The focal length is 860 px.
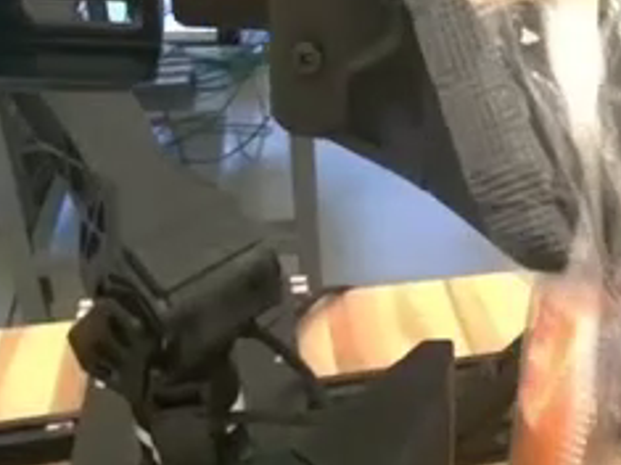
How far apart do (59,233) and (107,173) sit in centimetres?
176.3

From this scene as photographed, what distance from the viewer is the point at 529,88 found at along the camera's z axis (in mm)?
96

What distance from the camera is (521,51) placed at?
9.5cm

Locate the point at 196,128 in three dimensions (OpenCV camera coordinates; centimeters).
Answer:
(-31.7, -30.8, 263.0)

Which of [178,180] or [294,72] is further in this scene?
[178,180]

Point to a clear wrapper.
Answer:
(558, 257)

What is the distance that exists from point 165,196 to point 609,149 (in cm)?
34.9

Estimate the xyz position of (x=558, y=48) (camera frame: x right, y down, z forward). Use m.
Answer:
(0.028, -0.021, 0.095)

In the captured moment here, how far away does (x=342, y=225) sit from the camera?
241.3cm

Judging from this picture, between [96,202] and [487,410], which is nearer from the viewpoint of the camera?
[96,202]

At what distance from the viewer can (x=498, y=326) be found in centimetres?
59.1

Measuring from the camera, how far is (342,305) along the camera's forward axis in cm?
63.1

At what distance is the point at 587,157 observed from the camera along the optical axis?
9.4cm

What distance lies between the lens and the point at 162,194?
0.428m

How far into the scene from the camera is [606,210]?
9.3 centimetres

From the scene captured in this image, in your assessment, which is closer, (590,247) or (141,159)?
(590,247)

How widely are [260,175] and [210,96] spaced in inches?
17.89

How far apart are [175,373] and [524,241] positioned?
0.354 meters
